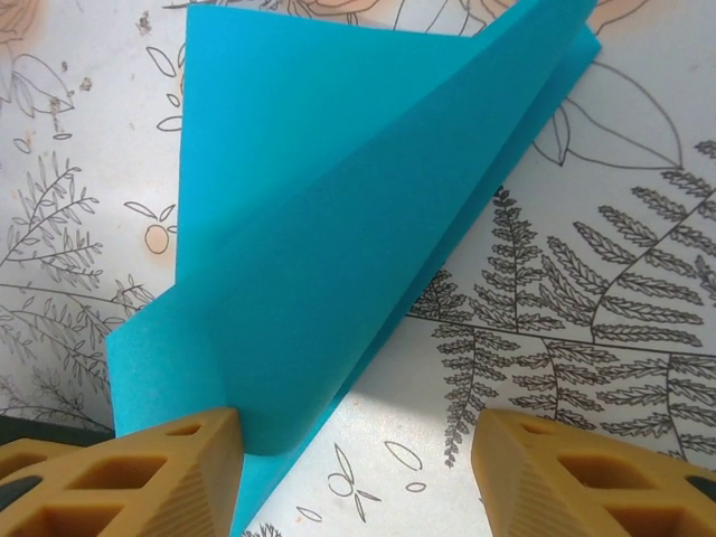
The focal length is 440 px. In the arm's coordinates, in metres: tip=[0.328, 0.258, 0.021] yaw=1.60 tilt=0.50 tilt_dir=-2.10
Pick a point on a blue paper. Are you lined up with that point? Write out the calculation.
Blue paper: at (333, 184)
Spot straight below the gripper: (377, 409)
Gap right in the picture ≈ -0.004 m
Gap up in the picture ≈ 0.051 m
Picture right, in the arm's axes = (cos(yaw), sin(yaw)) = (cos(1.60), sin(1.60)) = (-0.029, 1.000)
Picture up, in the arm's axes = (-sin(yaw), cos(yaw)) = (-1.000, -0.029)
Move = gap right × picture right + gap up × picture up = -0.004 × (-0.029, 1.000) + 0.051 × (-1.000, -0.029) = (-0.051, -0.005) m
Target = tip + move = (0.328, 0.258) + (-0.051, -0.005) = (0.277, 0.253) m
Length of the move = √((-0.051)² + (-0.005)²) = 0.051 m
Lined up (within 0.02 m)? 0.051 ≥ 0.02, so no
